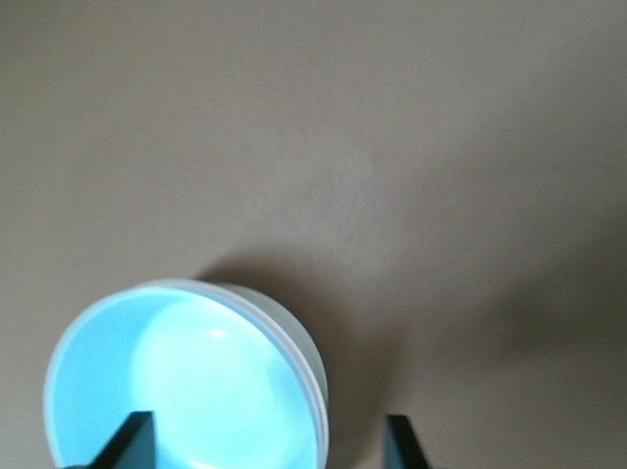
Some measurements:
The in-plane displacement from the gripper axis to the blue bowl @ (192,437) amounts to 4.3cm left and 3.9cm down.
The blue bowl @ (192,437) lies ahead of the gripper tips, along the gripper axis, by 7.5cm.
